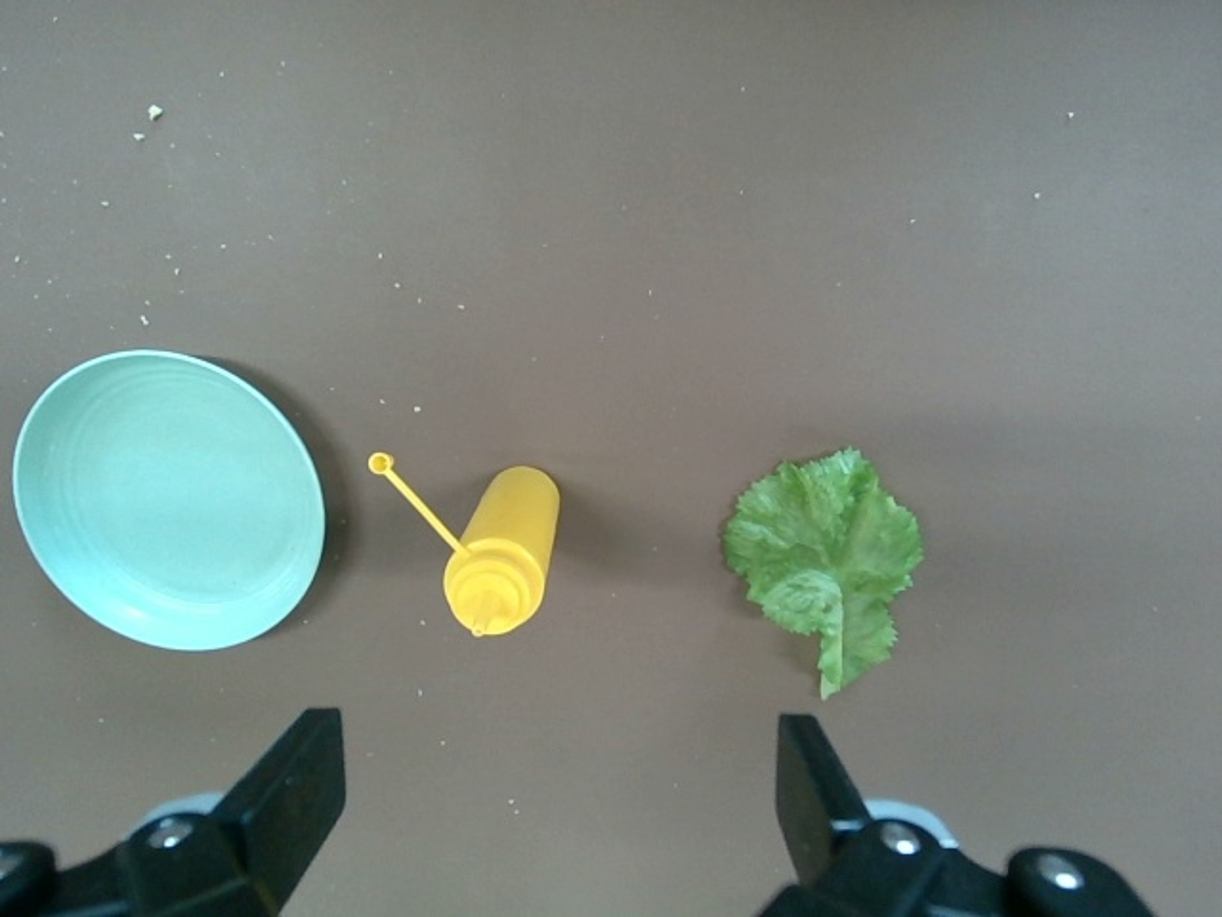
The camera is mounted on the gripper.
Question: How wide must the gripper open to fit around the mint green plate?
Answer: Around 0.197 m across.

